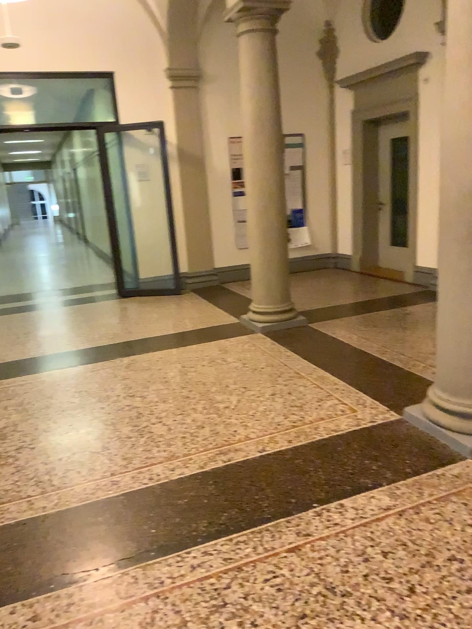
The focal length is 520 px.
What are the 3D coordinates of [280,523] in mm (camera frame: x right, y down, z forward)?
(197, 940, 2270)

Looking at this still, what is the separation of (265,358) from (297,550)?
230cm

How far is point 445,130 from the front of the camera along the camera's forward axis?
2.62 m

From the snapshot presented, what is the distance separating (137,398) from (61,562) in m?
1.66

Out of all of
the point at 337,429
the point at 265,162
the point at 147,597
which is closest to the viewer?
the point at 147,597

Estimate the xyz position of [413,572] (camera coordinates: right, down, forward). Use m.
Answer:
(0.66, 0.99, 1.94)

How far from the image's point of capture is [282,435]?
305cm

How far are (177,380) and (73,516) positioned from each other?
1.65 metres

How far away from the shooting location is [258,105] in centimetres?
485

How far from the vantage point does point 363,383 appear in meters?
3.69

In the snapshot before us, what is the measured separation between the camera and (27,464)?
115 inches

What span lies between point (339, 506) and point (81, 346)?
3.26m

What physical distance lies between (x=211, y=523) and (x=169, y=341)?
2.76m

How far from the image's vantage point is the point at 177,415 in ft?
11.2

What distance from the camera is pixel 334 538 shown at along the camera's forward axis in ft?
7.05

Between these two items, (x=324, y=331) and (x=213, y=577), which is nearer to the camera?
(x=213, y=577)

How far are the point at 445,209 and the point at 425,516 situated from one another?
1481 mm

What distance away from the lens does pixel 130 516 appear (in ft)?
7.86

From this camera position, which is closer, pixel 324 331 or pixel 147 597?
pixel 147 597

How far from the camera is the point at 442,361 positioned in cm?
280

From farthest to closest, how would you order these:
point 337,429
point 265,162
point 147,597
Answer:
point 265,162, point 337,429, point 147,597

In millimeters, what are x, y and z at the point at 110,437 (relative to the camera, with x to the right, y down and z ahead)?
(-758, 792, 3178)

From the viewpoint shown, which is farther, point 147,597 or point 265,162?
point 265,162
